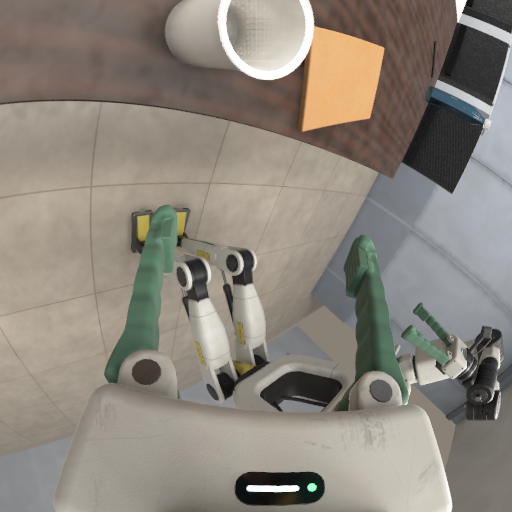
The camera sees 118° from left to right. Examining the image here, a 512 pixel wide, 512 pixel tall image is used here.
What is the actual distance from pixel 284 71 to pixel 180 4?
11.4 centimetres

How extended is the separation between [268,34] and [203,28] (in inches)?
3.10

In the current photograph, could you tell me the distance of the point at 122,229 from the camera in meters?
1.039

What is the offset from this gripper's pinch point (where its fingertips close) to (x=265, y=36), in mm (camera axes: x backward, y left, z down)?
(13, -2, -185)

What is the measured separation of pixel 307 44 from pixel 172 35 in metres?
0.111

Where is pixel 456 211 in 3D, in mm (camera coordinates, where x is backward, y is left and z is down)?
(-2152, -2264, -502)

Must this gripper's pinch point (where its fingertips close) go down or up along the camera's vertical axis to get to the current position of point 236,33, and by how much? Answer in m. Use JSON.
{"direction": "up", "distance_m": 0.213}

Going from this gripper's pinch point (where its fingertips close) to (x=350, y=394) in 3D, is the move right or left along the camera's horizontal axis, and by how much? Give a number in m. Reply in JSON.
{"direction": "right", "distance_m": 0.026}

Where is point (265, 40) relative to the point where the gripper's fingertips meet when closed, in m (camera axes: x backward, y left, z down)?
(0.011, -0.002, -0.180)

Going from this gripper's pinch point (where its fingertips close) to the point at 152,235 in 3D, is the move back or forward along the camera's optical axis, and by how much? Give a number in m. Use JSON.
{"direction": "back", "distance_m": 0.041}

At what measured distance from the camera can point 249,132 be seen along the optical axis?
3.870ft

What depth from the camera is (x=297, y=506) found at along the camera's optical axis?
0.032 meters

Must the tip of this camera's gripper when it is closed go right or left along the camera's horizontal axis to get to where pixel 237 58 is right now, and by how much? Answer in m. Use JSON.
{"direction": "left", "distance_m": 0.018}

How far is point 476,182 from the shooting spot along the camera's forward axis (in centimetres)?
190.9

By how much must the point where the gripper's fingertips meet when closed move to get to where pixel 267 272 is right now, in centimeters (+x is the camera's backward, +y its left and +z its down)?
(-213.5, -10.0, 16.6)

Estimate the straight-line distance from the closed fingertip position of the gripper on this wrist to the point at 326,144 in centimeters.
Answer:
32.3

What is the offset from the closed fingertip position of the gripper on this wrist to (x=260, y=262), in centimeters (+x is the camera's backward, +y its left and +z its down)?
(-192.8, -3.1, 6.7)

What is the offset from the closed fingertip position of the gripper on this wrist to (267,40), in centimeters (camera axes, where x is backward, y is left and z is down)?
(1.3, -0.4, -17.9)

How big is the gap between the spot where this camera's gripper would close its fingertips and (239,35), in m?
0.211

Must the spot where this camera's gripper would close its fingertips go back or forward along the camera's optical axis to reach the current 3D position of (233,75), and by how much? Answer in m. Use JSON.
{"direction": "forward", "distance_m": 0.044}
